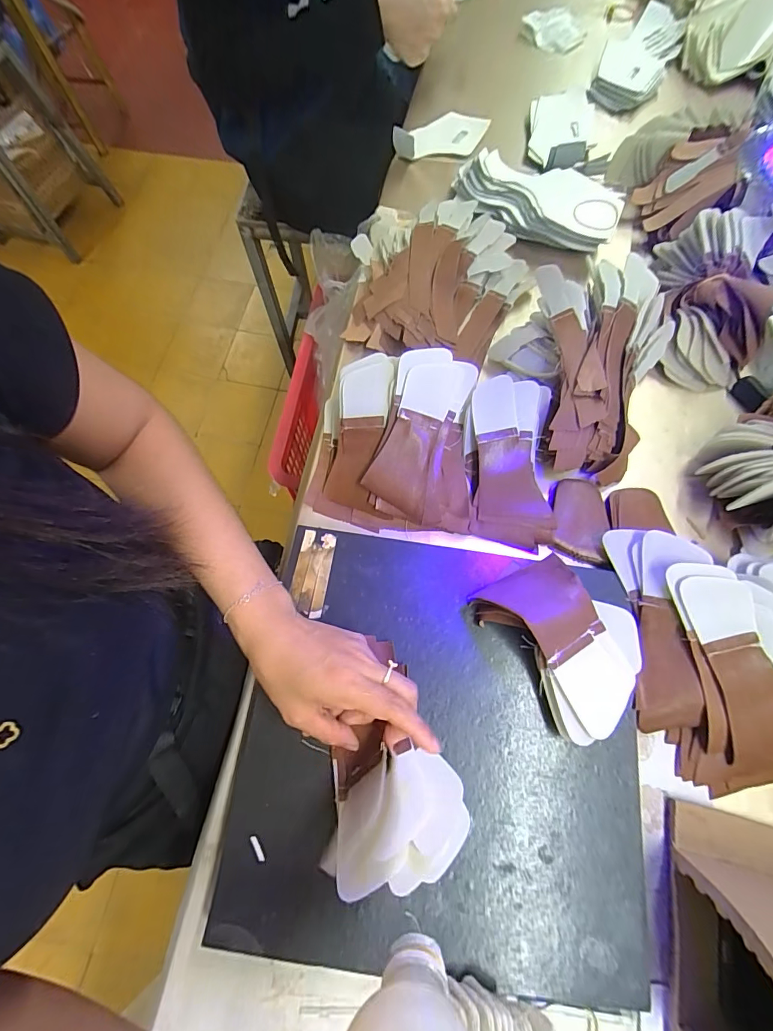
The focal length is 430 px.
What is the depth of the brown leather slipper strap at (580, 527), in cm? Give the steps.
Endpoints: (580, 478), (580, 562)
Physical size ≈ 8.1 cm
Size in pixels = 562 - 478 = 84 px
Distance = focal length * physical size / size in pixels = 430 * 8.1 / 84 = 41.5 cm
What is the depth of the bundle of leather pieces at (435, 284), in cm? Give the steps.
Endpoints: (360, 284), (529, 284)
Physical size ≈ 20.3 cm
Size in pixels = 529 - 360 = 169 px
Distance = focal length * physical size / size in pixels = 430 * 20.3 / 169 = 51.7 cm
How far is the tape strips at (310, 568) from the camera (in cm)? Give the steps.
Endpoints: (327, 531), (309, 619)
Physical size ≈ 8.0 cm
Size in pixels = sqrt((327 - 309)^2 + (619 - 531)^2) = 90 px
Distance = focal length * physical size / size in pixels = 430 * 8.0 / 90 = 38.2 cm
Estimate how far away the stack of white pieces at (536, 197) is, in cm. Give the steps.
Endpoints: (454, 181), (619, 222)
Physical size ≈ 21.4 cm
Size in pixels = sqrt((619 - 454)^2 + (222 - 181)^2) = 170 px
Distance = focal length * physical size / size in pixels = 430 * 21.4 / 170 = 54.1 cm
